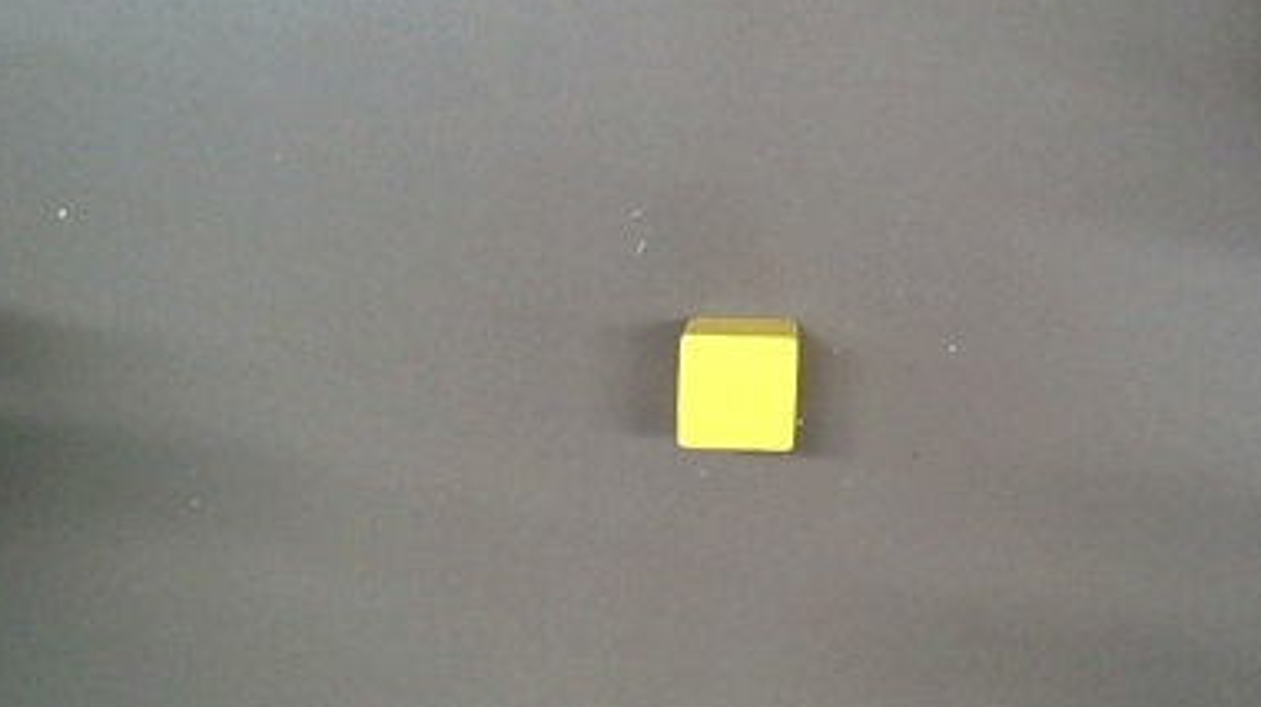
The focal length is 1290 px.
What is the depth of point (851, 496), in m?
0.591
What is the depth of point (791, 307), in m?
0.579
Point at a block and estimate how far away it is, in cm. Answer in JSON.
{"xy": [738, 383], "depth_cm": 53.6}
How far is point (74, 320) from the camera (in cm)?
58.6
